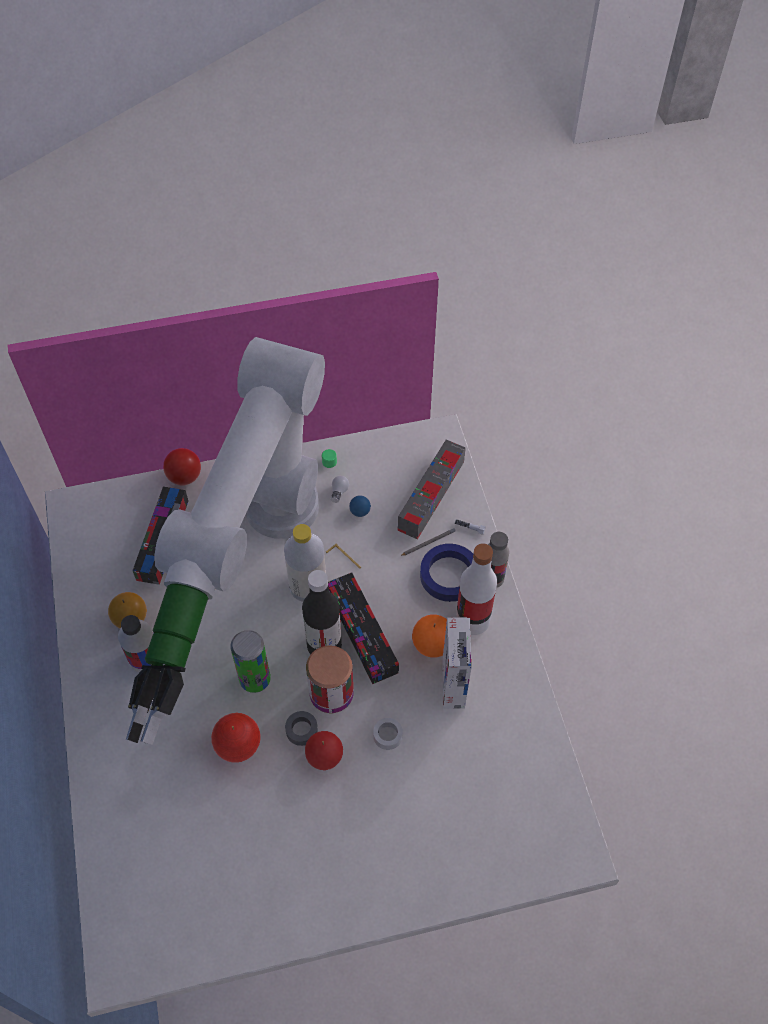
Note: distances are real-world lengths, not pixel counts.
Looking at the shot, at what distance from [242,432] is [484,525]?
513 mm

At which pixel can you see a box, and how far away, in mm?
(431, 489), 1975 mm

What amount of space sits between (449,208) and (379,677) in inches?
93.73

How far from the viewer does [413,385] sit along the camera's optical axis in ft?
7.735

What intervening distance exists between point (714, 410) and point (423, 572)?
1.708 m

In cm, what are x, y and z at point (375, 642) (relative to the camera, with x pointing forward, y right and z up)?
(181.6, -1.4, -22.0)

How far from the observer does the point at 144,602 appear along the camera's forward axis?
1.861 m

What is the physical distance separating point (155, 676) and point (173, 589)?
0.448ft

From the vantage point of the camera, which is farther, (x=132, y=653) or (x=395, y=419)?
(x=395, y=419)

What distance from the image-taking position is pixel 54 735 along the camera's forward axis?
6.123 ft

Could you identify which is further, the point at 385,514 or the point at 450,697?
the point at 385,514

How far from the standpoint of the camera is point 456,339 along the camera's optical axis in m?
3.432

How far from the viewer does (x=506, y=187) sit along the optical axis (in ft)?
12.544

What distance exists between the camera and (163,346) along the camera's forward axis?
6.819ft

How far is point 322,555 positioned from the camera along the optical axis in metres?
1.812

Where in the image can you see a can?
(330, 679)

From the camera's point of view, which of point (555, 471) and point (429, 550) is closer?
point (429, 550)

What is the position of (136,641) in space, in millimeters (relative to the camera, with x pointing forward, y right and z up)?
(1748, -401, -210)

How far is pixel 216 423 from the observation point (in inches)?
90.82
